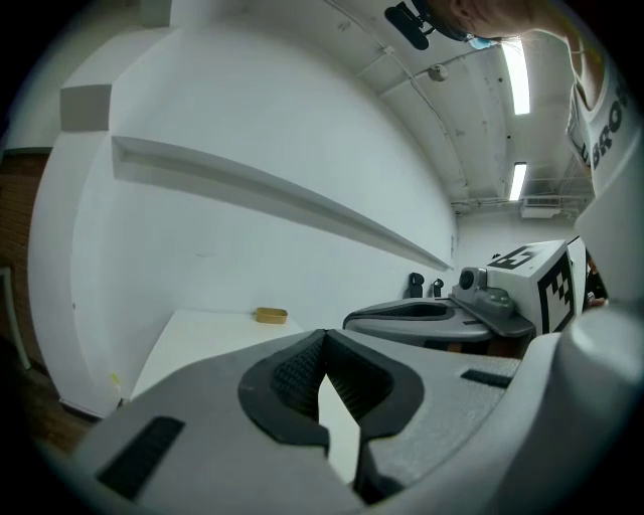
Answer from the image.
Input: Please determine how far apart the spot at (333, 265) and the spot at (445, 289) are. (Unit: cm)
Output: roughly 381.8 cm
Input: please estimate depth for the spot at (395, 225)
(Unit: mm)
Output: roughly 1375 mm
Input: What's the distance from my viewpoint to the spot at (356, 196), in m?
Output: roughly 1.042 m
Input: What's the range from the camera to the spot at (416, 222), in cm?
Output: roughly 168.0 cm
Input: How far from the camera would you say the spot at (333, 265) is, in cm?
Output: roughly 112.3 cm
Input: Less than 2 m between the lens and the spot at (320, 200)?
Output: yes
